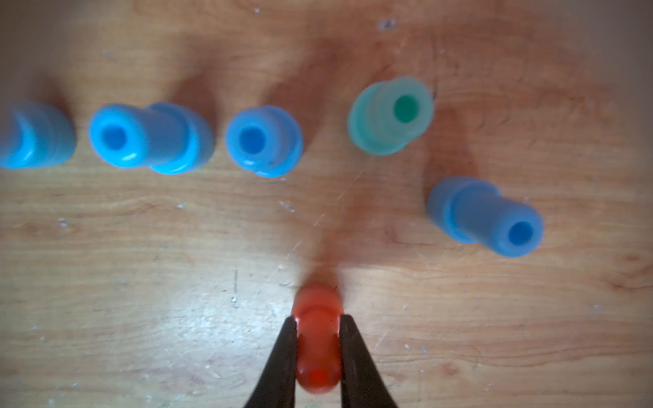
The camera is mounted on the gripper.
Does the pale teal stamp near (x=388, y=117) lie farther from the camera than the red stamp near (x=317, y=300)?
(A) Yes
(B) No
B
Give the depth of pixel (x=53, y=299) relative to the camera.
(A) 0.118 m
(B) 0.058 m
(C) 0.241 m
A
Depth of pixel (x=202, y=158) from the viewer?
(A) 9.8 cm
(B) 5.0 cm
A
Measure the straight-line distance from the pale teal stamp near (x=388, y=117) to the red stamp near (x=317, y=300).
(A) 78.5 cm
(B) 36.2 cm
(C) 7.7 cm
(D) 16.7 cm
C
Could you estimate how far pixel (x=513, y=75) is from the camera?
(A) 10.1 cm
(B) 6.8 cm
A
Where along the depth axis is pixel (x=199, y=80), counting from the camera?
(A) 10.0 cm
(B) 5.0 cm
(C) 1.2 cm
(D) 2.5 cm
A
